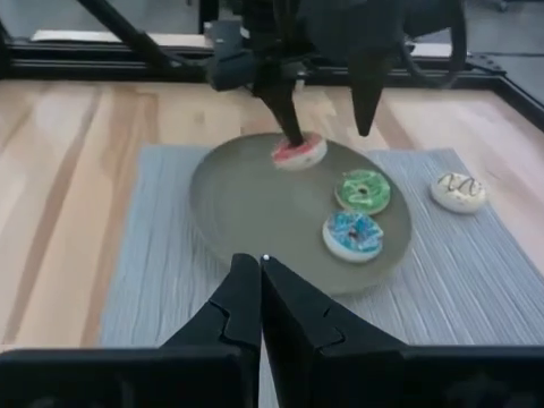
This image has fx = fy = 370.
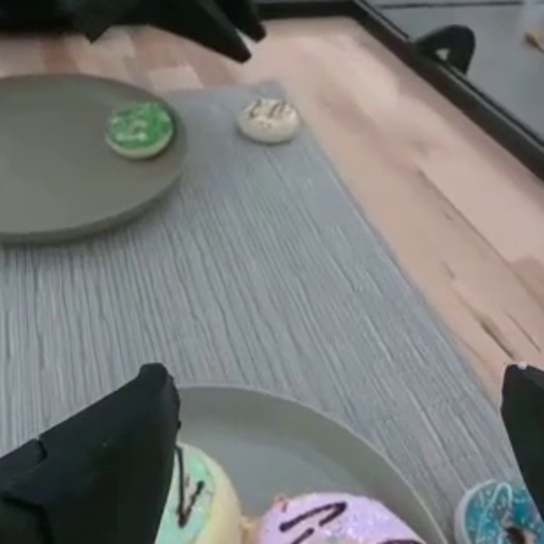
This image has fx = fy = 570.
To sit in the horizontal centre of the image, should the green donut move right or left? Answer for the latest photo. right
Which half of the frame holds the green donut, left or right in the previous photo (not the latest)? right
